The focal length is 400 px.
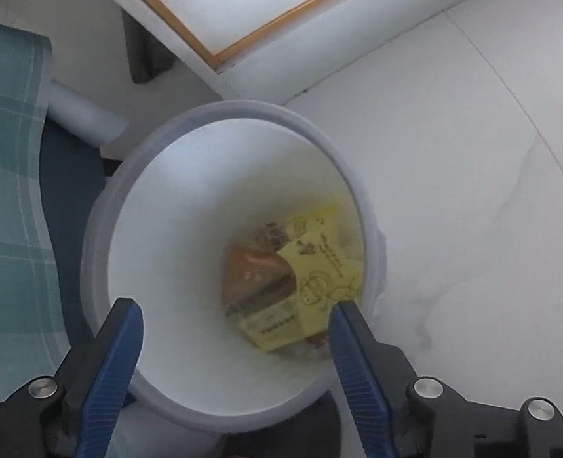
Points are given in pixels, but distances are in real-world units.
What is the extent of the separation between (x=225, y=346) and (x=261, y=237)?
10.9 centimetres

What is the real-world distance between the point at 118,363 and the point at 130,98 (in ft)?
1.92

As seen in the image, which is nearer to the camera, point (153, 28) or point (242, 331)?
point (153, 28)

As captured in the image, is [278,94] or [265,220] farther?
[278,94]

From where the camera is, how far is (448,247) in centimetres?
39.1

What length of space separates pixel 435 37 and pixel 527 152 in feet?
0.58

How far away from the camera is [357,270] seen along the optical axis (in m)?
0.35

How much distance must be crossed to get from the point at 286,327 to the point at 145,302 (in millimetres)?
142

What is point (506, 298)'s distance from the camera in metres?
0.36

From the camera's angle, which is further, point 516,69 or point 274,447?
point 516,69

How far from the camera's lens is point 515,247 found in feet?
1.20

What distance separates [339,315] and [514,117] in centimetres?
39.7

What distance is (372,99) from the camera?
44.7cm

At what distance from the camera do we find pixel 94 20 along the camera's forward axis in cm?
68.8

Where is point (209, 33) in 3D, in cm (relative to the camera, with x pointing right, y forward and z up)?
(-6.2, 32.9, 17.6)

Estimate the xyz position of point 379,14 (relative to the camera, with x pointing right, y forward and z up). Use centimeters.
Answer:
(11.1, 38.3, 22.8)

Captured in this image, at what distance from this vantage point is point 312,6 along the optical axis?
0.34 meters

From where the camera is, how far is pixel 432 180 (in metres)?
0.41

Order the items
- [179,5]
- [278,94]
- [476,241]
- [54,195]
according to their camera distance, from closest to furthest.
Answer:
[179,5]
[54,195]
[476,241]
[278,94]

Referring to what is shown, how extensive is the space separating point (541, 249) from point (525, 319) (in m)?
0.07

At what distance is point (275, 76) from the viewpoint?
0.42m

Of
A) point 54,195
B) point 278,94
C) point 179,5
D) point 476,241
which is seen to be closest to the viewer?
point 179,5

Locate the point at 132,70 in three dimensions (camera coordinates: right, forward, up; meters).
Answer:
(-0.227, 0.559, 0.244)
